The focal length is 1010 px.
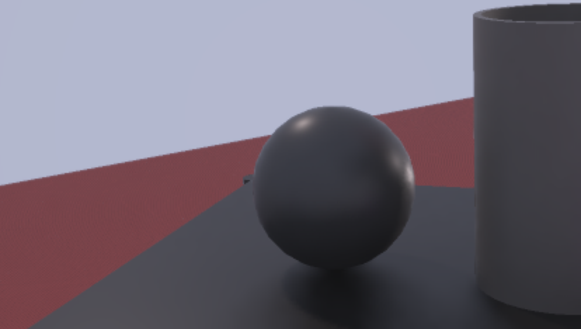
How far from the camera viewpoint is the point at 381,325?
36.1 centimetres

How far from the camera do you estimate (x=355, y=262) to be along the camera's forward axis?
1.321ft

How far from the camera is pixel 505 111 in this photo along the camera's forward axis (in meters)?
0.36

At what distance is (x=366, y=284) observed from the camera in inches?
15.75

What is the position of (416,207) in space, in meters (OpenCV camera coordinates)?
(0.062, 0.021, 0.499)

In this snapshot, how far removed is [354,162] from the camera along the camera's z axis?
0.39 metres

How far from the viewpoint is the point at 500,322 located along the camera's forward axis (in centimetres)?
35.8

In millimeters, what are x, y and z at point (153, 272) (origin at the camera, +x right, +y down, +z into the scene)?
(-57, 45, 427)

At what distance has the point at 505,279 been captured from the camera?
37.2 centimetres

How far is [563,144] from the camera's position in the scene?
0.35 meters

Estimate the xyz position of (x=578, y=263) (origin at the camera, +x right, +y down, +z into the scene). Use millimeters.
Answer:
(102, 35, 356)

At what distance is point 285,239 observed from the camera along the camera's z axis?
39.8 cm
